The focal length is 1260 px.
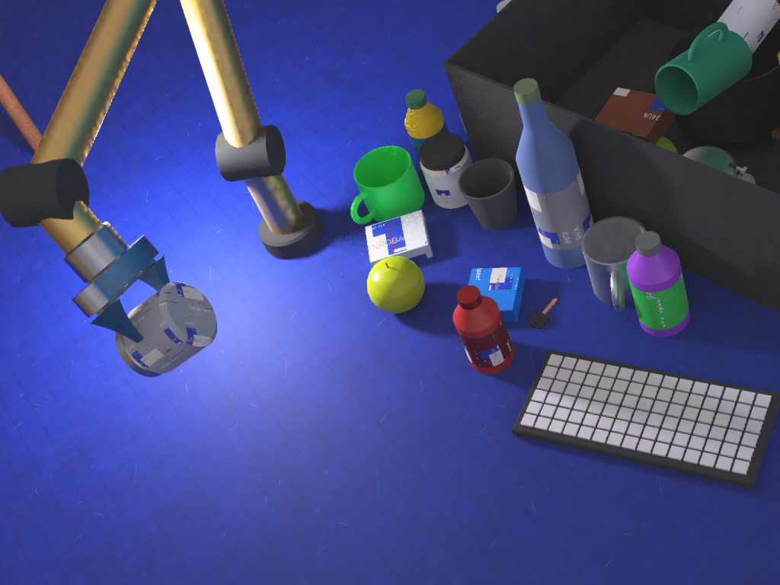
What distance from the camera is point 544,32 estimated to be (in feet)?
6.134

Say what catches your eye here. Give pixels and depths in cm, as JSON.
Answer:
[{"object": "mug", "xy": [392, 195], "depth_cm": 185.4}, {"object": "box", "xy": [399, 238], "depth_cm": 183.3}]

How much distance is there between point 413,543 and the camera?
5.011ft

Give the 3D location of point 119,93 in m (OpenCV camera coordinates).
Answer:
(-0.501, -0.369, 2.336)

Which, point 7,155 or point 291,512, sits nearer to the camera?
point 291,512

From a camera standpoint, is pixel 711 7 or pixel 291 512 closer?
pixel 291 512

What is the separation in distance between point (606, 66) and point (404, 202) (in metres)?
0.403

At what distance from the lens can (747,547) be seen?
4.584ft

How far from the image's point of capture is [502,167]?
71.11 inches

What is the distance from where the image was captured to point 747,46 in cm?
164.5

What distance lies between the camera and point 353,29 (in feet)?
7.372

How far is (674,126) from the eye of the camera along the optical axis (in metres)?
1.847

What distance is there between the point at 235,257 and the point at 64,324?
29.0 centimetres

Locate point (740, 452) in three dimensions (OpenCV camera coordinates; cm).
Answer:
(40.5, 18.5, 145.7)

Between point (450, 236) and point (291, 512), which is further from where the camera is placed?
point (450, 236)

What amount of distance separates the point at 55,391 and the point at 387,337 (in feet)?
1.703

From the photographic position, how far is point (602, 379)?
1579mm

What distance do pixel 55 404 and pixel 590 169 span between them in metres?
0.850
